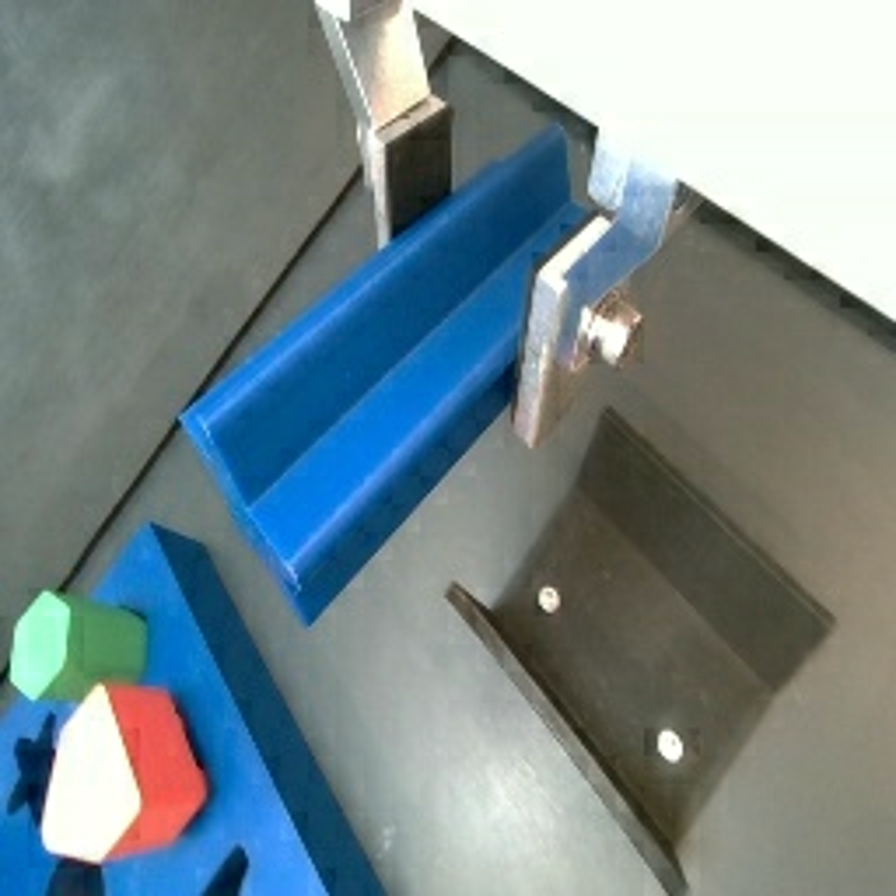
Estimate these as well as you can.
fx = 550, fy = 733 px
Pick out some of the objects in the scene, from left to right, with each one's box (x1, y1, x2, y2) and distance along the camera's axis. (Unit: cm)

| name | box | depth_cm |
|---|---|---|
| green hexagonal block | [10, 592, 147, 700] | 27.0 |
| red and white block | [42, 686, 206, 864] | 23.9 |

